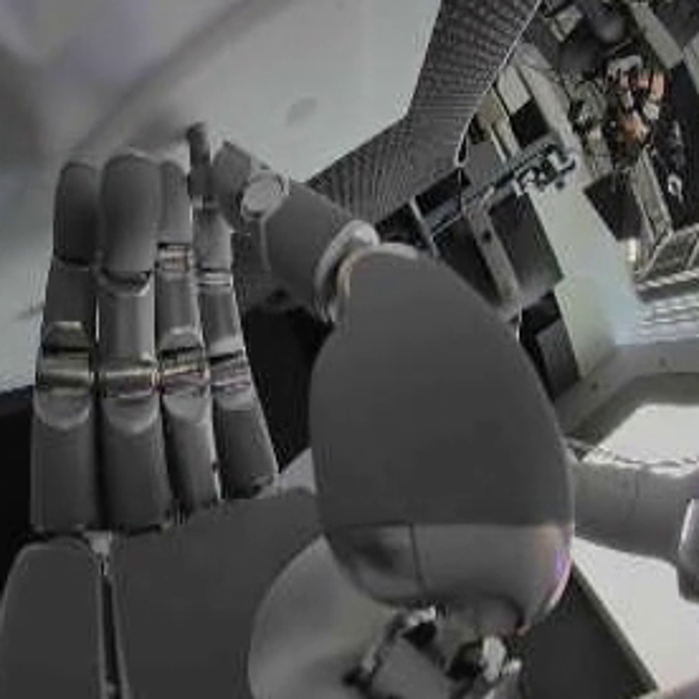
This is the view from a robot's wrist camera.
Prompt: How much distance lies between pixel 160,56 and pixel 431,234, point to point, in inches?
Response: That's roughly 47.9 inches.

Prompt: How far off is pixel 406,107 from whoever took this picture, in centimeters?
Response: Close to 22.4 centimeters.

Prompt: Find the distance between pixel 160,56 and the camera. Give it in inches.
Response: Roughly 2.8 inches.

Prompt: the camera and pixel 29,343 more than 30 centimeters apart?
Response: No

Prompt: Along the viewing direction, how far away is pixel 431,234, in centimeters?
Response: Maybe 120.1 centimeters.

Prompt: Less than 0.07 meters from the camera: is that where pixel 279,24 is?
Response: No

